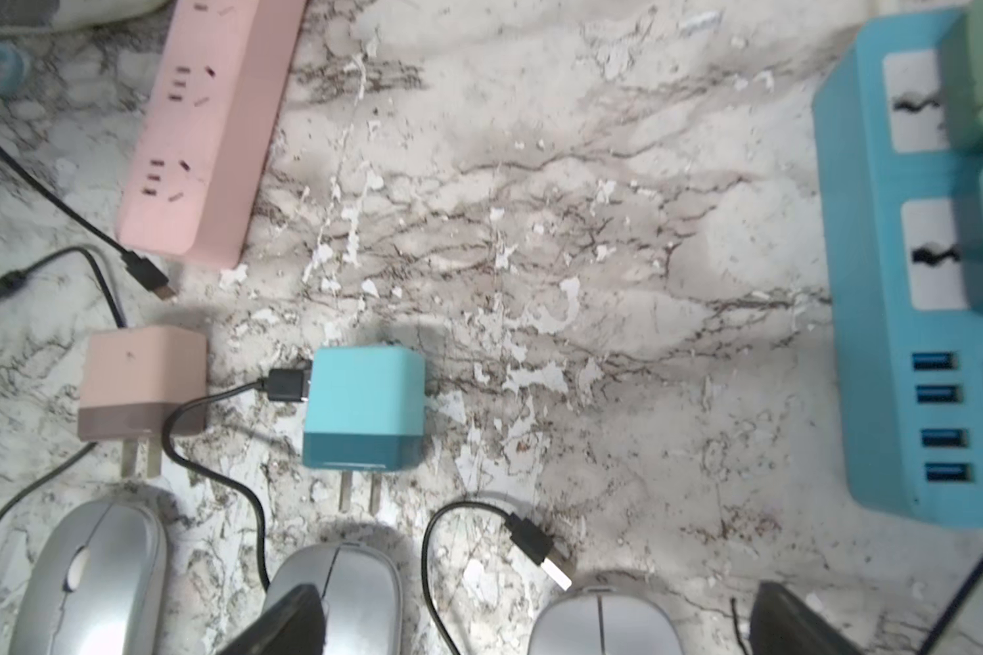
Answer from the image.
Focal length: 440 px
Left or right of the claw is the blue multi-socket block located at x=962, y=418?

It's right for the blue multi-socket block located at x=962, y=418.

How much do I need to move up or down, in my own frame, to center the gripper on the grey mouse located at x=81, y=642?

It's 0.083 metres down.

Quick one: gripper-relative move to the mint-green charger cube located at x=366, y=390, all three components?

Roughly 0.061 metres to the left, 0.004 metres up and 0.082 metres forward.

What is the lateral distance, with direction, from the gripper tips to the grey mouse located at x=81, y=642?

0.177 metres to the left to line up with the grey mouse located at x=81, y=642.

